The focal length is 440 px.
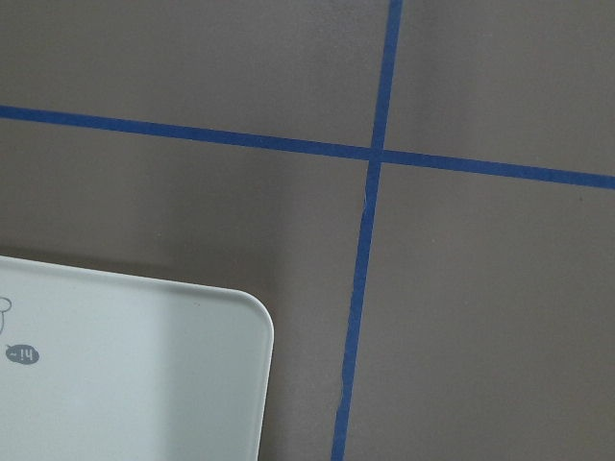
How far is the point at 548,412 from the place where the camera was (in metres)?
0.353

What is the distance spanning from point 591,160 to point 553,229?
61mm

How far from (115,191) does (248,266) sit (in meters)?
0.124

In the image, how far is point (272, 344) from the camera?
355 millimetres

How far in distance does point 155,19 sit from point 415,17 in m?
0.209

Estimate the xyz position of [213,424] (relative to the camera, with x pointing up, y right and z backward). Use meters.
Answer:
(-0.158, -0.076, -0.358)

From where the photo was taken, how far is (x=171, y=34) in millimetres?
357

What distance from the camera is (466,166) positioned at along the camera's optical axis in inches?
13.86

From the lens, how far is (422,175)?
35.3 cm

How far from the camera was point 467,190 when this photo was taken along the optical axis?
0.352 meters

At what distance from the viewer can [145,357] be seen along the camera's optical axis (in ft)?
1.179

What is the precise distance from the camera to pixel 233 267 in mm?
359

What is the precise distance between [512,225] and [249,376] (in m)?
0.242

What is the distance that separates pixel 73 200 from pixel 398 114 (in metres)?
0.272

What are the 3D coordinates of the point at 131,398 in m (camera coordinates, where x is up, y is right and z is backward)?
(-0.138, -0.144, -0.360)

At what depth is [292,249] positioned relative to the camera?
35.7 cm

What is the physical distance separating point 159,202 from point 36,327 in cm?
14.4

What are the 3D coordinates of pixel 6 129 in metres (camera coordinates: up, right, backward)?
(0.082, -0.248, -0.363)
